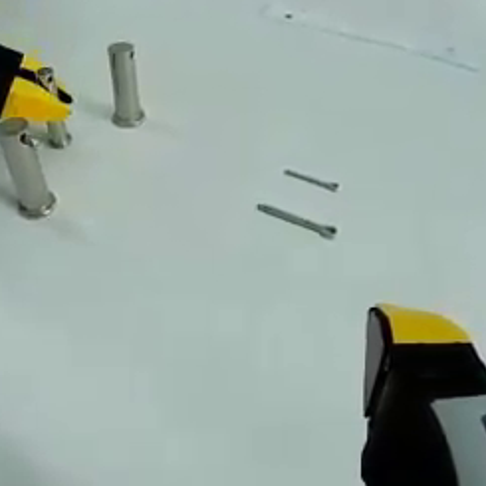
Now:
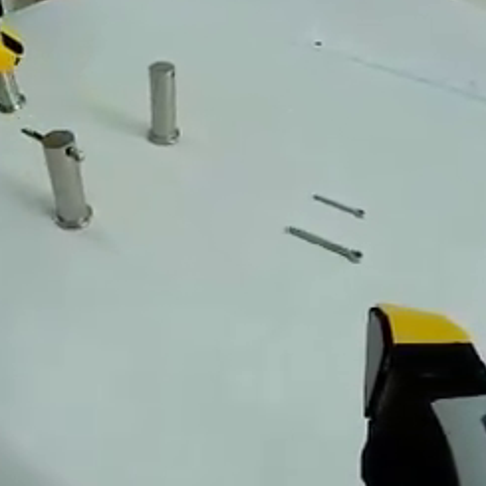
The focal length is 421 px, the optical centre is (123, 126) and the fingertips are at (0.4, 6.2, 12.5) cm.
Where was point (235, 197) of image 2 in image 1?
[202, 177]
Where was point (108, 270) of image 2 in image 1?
[78, 260]
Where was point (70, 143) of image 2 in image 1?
[24, 130]
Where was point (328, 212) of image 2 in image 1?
[300, 187]
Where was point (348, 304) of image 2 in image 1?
[324, 281]
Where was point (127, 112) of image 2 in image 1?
[90, 95]
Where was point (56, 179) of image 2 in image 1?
[14, 167]
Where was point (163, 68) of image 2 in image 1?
[122, 49]
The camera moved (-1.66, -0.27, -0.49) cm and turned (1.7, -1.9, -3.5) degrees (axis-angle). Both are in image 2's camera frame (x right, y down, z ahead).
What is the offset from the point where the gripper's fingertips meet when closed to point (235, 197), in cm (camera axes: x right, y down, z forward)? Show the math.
In image 1: (202, 177)
Lens distortion: too large to triangulate
Depth ≈ 27.9 cm
Right of the camera ≈ 7.6 cm
Down from the camera ≈ 4.9 cm
Offset = (right, down, depth) − fingertips = (7.6, 4.9, 27.9) − (0.4, 6.2, 12.5) = (7.2, -1.3, 15.4) cm
Would closing now pinch that exact spot? no
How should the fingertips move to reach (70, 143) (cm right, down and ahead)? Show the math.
In image 1: (24, 130)
Lens distortion: small
With the camera's turn undone = (24, 130) rotated by (-1.7, 1.9, 3.5) degrees = (38, 137)
Disparity in x = 38 − 70 = -32 px
Pixels from centre = 38 − 123 = -85 px
Depth = (focal length × move right − pixels from centre × move ahead) ÷ disparity = (421 × (-1.66) − (-85) × (-0.49)) ÷ (-32) = (-698.86 − 41.65) ÷ (-32) = -740.51 ÷ (-32) = 23.1 cm
Right of the camera = (x − centre x) × depth ÷ focal length = (70 − 123) × 23.1 ÷ 421 = -2.9 cm
Down from the camera = (y − centre y) × depth ÷ focal length = (143 − 126) × 23.1 ÷ 421 = 0.9 cm
Offset = (right, down, depth) − fingertips = (-2.9, 0.9, 23.1) − (0.4, 6.2, 12.5) = (-3.3, -5.3, 10.6) cm
Would closing now pinch that exact spot? no
